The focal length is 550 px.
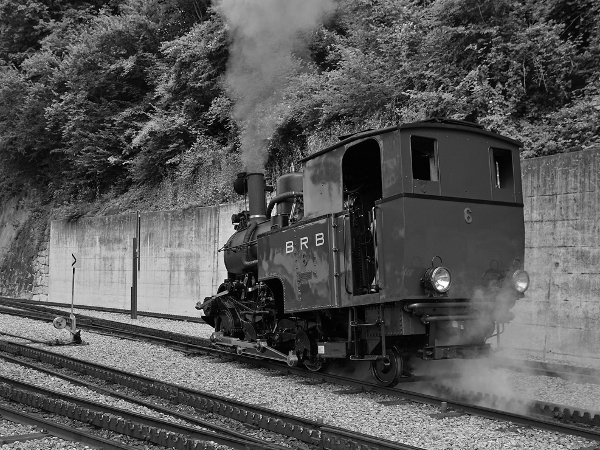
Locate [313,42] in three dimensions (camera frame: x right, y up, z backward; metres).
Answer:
(0.37, 5.06, -15.27)

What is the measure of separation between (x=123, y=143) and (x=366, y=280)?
17.2 metres

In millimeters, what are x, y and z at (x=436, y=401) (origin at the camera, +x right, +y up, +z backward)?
(1432, -1858, -5824)

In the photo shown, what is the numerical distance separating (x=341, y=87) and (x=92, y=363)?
8523mm

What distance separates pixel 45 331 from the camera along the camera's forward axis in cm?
1227

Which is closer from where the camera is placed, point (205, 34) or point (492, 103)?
point (492, 103)

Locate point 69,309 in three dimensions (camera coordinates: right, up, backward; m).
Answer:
(-7.20, -2.65, -17.15)

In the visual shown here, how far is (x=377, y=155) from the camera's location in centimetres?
675

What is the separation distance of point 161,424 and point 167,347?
212 inches

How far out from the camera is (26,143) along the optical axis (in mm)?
24481

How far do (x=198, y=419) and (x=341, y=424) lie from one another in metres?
1.35

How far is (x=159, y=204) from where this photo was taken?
19.6 meters

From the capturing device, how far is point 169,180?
1954 centimetres

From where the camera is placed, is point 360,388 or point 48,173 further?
point 48,173

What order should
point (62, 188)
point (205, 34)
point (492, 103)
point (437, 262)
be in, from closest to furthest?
point (437, 262)
point (492, 103)
point (205, 34)
point (62, 188)

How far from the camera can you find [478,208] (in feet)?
19.8

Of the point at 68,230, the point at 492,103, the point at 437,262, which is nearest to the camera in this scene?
the point at 437,262

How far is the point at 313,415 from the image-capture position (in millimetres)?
5610

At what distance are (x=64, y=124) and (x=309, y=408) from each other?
65.0ft

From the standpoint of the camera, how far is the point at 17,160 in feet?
85.0

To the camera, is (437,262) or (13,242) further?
(13,242)

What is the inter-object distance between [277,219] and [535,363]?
4157 mm

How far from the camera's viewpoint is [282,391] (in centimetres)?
672
